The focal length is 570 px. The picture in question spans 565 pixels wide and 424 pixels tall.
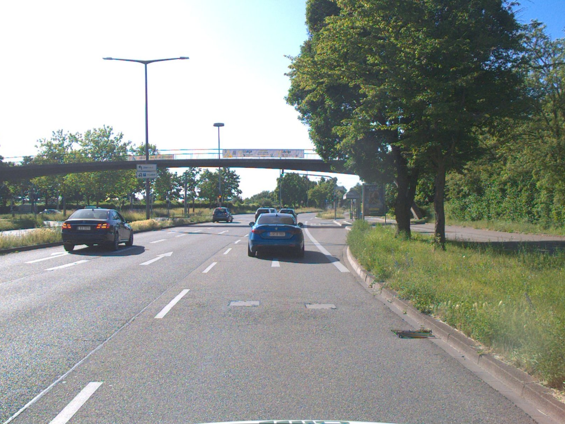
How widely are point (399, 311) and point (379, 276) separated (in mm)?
2738

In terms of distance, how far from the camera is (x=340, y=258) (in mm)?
19075

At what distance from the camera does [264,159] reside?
55719 millimetres

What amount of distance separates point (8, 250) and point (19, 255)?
476mm

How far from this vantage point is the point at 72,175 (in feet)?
210

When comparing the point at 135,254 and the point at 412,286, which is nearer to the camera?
the point at 412,286

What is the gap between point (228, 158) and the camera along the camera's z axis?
55.9 meters

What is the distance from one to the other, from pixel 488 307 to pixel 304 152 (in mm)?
49098

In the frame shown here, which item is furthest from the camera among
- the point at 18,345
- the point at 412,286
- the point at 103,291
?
the point at 103,291

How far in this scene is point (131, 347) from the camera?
6532 mm

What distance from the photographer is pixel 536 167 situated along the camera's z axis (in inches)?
1209

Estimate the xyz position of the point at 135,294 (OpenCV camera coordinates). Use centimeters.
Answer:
(-272, 145, 1054)

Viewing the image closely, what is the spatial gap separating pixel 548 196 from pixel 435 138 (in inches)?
518

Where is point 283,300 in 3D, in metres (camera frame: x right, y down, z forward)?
(0.02, 1.50, 10.09)

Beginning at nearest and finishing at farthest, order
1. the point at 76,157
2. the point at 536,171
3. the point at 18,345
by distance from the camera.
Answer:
1. the point at 18,345
2. the point at 536,171
3. the point at 76,157

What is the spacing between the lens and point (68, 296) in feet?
33.6

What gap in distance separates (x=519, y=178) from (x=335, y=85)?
58.6 feet

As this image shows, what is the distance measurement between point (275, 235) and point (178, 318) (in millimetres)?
9906

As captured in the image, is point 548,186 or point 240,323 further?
point 548,186

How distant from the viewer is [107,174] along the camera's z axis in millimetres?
65235

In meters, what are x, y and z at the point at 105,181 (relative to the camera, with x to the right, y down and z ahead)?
(-20.09, -3.31, 64.22)

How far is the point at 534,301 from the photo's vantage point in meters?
7.79

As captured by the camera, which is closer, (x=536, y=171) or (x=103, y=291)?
(x=103, y=291)
